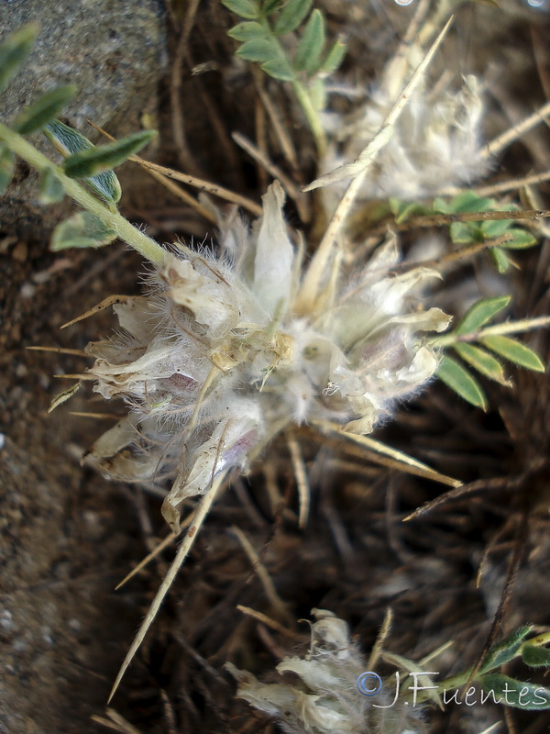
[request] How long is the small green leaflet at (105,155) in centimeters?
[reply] 1 centimetre
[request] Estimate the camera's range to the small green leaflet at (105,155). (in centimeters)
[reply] 9 centimetres
